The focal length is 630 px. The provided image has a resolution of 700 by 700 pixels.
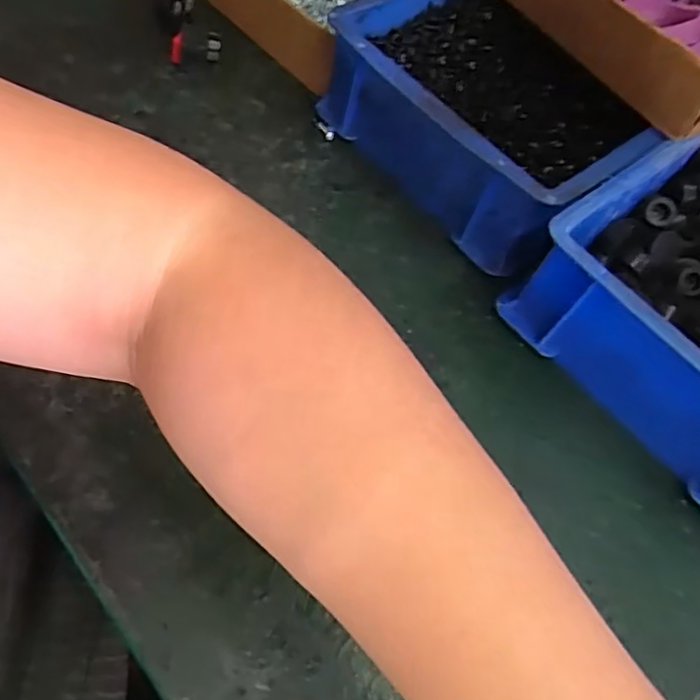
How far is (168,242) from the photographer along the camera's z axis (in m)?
0.166

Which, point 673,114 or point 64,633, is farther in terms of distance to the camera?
point 64,633

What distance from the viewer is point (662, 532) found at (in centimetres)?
36.6

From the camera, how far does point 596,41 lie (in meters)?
0.411

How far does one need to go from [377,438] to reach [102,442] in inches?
8.29

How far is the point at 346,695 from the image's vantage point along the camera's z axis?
0.294 metres

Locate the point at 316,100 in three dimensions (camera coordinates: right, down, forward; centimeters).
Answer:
(-2.6, -19.3, 47.2)

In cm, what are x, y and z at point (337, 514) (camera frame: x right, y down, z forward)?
(-0.4, 4.2, 16.6)

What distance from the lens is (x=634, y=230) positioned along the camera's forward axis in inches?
16.63

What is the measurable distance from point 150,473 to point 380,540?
0.631 feet

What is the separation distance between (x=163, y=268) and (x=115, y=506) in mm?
185

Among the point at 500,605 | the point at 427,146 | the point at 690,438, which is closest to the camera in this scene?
the point at 500,605

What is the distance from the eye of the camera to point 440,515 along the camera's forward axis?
0.534 feet

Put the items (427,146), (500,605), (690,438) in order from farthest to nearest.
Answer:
(427,146) → (690,438) → (500,605)

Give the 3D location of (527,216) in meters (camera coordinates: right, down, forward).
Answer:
(0.106, -0.082, 0.385)

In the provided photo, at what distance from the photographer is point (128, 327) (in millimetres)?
177

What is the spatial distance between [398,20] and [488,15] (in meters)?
0.075

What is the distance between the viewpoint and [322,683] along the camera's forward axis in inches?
11.57

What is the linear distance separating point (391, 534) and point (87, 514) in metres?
0.202

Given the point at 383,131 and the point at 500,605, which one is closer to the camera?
the point at 500,605

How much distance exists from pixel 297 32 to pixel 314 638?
40.6 centimetres

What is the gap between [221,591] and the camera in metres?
0.303

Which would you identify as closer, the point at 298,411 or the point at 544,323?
the point at 298,411
